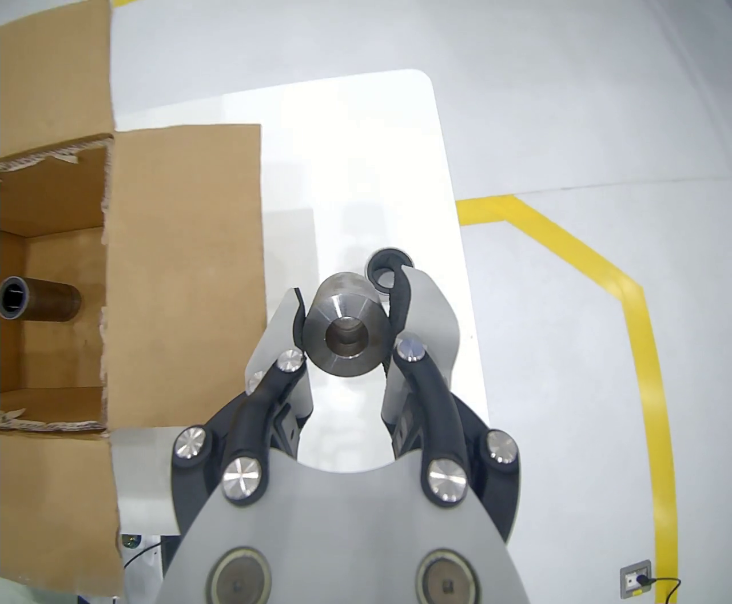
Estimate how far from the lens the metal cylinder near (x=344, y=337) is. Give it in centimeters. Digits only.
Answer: 11.2
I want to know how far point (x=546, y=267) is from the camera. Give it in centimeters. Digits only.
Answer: 92.9
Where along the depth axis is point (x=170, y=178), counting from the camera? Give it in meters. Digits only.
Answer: 0.203
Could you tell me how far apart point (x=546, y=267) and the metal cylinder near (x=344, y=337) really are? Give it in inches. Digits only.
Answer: 42.0
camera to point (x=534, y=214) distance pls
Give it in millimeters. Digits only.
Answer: 960
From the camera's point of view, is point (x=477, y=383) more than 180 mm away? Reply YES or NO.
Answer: YES
